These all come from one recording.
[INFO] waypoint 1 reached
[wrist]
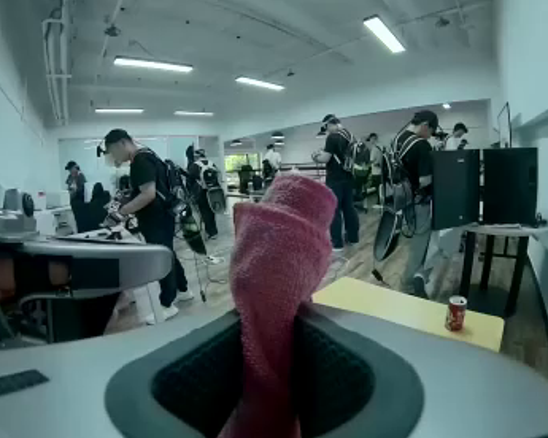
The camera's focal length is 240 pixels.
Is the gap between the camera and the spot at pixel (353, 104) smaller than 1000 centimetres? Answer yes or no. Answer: Yes.
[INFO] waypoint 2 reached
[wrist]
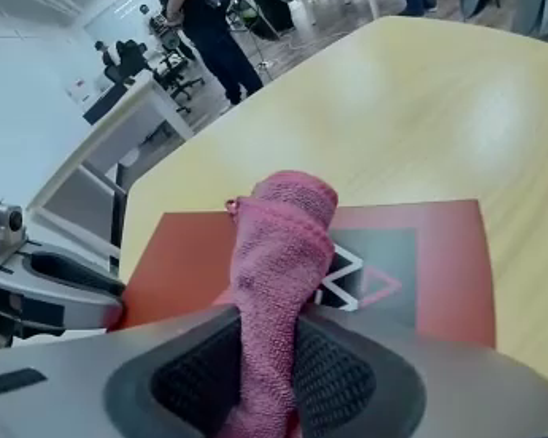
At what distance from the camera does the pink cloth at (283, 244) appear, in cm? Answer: 10 centimetres.
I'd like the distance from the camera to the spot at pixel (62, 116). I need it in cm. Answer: 186 centimetres.
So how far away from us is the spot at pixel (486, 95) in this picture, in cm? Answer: 17 centimetres.
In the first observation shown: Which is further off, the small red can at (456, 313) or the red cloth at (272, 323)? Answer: The small red can.
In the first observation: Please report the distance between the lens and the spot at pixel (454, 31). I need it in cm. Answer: 265 centimetres.
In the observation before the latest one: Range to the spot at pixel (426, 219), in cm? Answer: 167 centimetres.
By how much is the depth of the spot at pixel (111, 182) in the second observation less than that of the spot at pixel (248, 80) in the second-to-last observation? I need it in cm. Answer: 221 centimetres.
